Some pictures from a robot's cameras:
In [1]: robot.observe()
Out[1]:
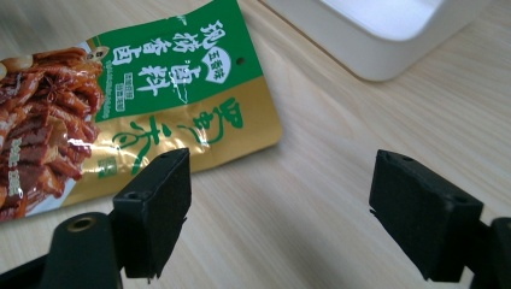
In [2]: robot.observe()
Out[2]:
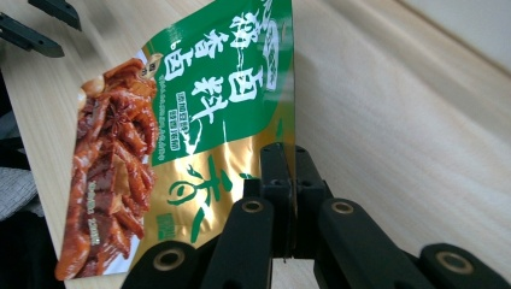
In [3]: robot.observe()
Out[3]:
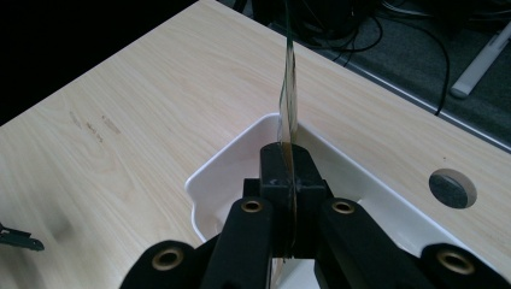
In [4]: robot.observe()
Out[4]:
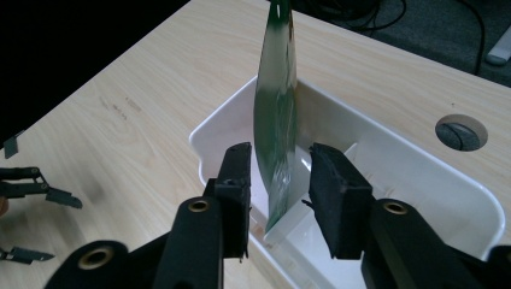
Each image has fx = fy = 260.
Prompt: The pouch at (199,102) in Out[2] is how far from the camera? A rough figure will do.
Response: About 0.18 m from the camera.

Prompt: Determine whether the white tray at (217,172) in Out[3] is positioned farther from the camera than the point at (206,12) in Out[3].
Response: Nope.

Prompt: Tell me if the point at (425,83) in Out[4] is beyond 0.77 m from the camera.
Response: Nope.

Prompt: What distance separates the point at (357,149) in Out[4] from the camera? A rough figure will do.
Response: Estimated at 0.27 m.

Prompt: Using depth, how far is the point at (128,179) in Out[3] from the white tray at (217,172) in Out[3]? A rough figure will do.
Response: I get 0.15 m.

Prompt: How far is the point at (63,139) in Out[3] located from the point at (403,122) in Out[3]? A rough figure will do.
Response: About 0.49 m, straight-line.

